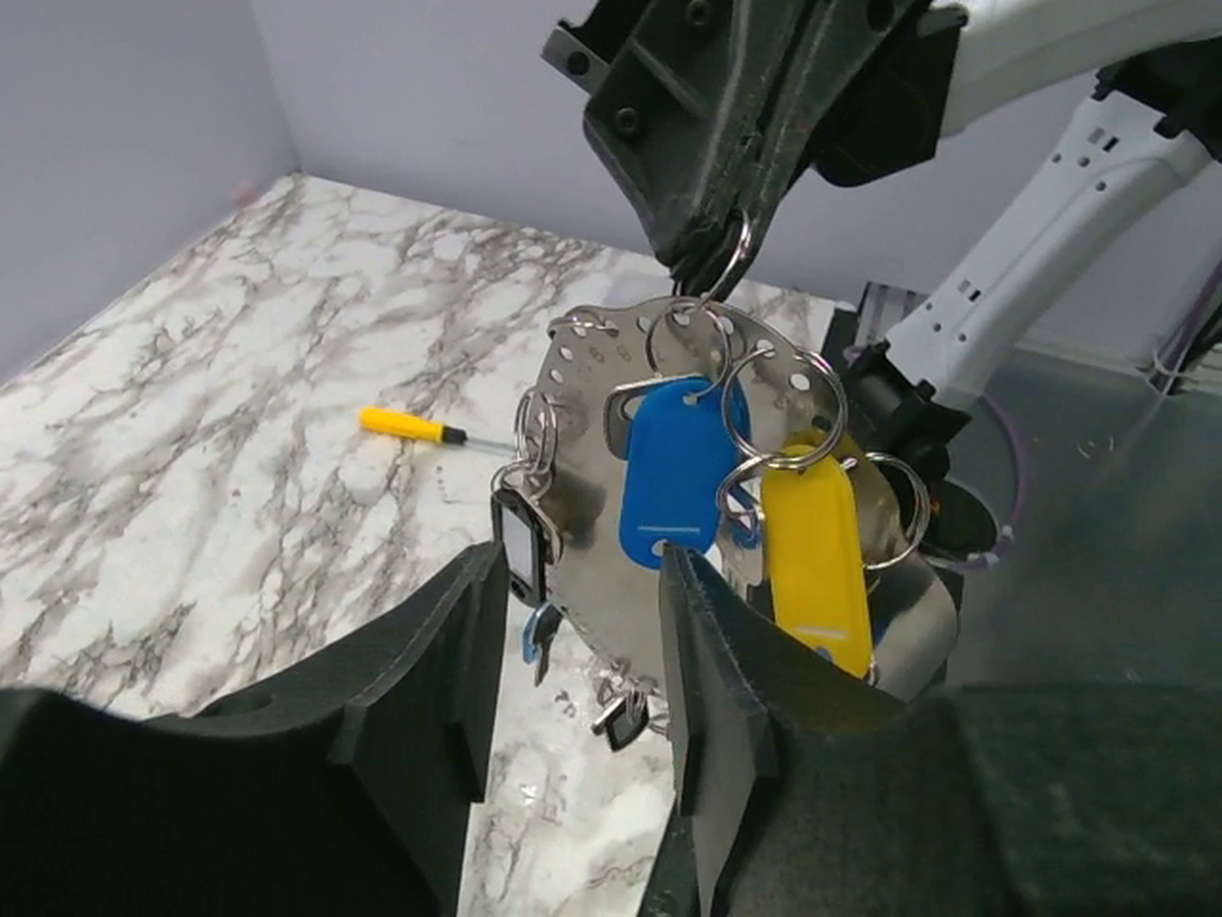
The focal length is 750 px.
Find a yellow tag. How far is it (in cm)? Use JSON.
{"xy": [812, 545], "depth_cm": 14.4}
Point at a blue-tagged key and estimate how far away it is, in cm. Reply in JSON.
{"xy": [680, 447], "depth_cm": 15.6}
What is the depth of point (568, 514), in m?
0.176
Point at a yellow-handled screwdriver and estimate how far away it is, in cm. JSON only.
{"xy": [375, 419], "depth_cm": 65.8}
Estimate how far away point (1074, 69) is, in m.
0.331
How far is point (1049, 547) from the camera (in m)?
0.603
